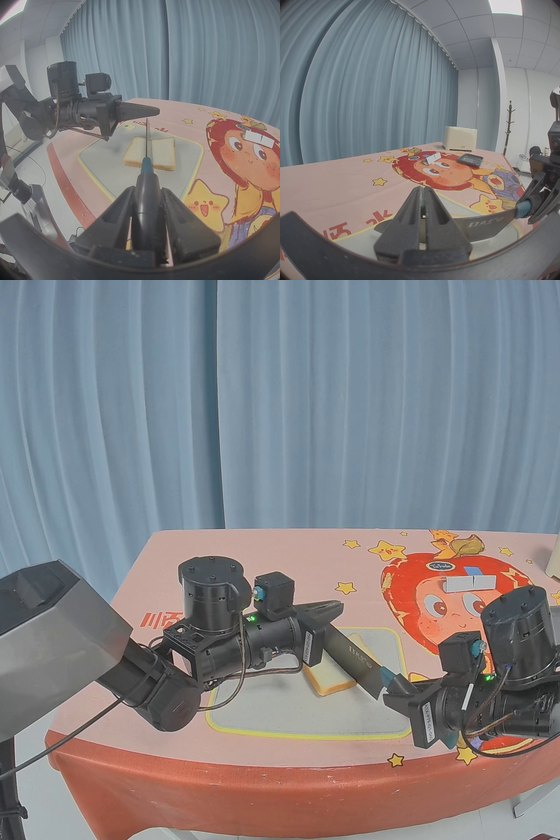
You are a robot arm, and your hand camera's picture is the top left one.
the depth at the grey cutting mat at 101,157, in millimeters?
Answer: 207 mm
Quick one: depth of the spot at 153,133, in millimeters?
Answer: 252 mm
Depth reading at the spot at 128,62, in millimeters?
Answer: 1025 mm
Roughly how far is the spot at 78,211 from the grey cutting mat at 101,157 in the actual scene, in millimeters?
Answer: 120 mm
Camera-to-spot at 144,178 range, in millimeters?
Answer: 77 mm
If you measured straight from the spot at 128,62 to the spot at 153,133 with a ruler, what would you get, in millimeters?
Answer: 1269 mm
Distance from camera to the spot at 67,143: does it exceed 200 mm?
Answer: yes
